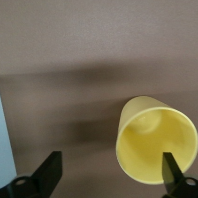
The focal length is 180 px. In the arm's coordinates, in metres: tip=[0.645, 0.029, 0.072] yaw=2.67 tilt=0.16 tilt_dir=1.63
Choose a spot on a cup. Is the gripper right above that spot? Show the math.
Cup: at (156, 139)
Where the gripper would land: (111, 119)
Gap right in the picture ≈ 0.057 m
Gap up in the picture ≈ -0.021 m
Picture right, in the arm's axes = (cos(yaw), sin(yaw)) = (cos(2.67), sin(2.67)) = (-0.891, 0.454)
Picture up, in the arm's axes = (-sin(yaw), cos(yaw)) = (-0.454, -0.891)
Move = gap right · picture right + gap up · picture up = 0.057 · (-0.891, 0.454) + (-0.021) · (-0.454, -0.891) = (-0.041, 0.045) m
Goal = tip + move = (0.645, 0.029) + (-0.041, 0.045) = (0.604, 0.074) m
Distance to move = √((-0.041)² + 0.045²) = 0.061 m
Lined up (within 0.02 m)? 0.061 ≥ 0.02, so no
